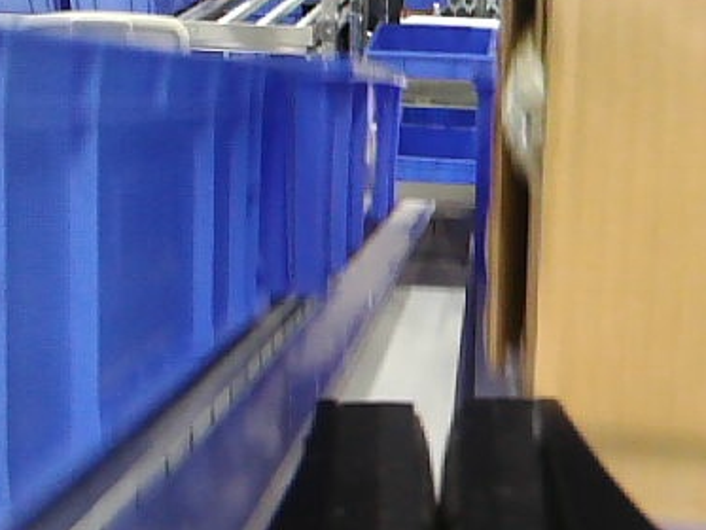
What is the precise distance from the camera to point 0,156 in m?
0.28

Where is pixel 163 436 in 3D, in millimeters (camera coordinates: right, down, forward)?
(-78, 71, 404)

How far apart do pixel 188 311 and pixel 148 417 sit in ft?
0.24

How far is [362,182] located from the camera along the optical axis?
698 mm

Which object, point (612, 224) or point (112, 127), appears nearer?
point (612, 224)

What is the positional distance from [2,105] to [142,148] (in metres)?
0.11

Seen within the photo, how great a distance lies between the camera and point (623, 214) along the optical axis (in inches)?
11.27

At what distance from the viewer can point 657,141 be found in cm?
28.1

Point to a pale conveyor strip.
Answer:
(407, 360)

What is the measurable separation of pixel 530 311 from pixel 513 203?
0.124 ft

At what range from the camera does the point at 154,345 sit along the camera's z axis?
42.4 cm

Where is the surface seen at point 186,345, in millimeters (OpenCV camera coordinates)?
(-79, 38, 464)

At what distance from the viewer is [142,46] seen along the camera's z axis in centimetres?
37.3

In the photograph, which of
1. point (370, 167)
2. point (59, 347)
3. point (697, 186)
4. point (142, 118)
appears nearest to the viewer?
point (697, 186)

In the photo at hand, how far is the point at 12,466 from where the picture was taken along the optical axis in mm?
306

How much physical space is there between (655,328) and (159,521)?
0.532 feet

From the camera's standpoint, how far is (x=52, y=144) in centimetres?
31.0

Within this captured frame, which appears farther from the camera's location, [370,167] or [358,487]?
[370,167]
